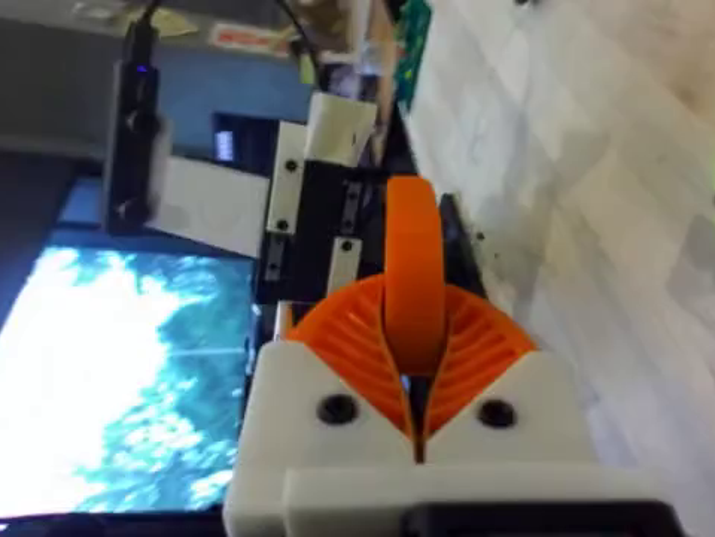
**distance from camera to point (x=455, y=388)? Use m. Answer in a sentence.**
From the lens, point (x=455, y=388) is about 0.12 metres away.

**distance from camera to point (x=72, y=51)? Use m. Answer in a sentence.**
From the lens, point (x=72, y=51) is about 3.22 metres away.

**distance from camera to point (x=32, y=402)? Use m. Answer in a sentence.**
From the lens, point (x=32, y=402) is about 2.69 metres away.

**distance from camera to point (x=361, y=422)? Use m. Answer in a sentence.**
From the lens, point (x=361, y=422) is about 0.11 metres away.

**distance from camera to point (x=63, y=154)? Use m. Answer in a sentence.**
From the lens, point (x=63, y=154) is about 3.62 metres away.

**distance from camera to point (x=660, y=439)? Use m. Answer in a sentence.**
From the lens, point (x=660, y=439) is about 0.25 metres away.

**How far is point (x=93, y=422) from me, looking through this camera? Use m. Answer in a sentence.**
The depth of point (x=93, y=422) is 2.70 metres.

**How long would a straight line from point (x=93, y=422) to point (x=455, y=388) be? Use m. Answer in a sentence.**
Point (x=93, y=422) and point (x=455, y=388) are 2.95 metres apart.

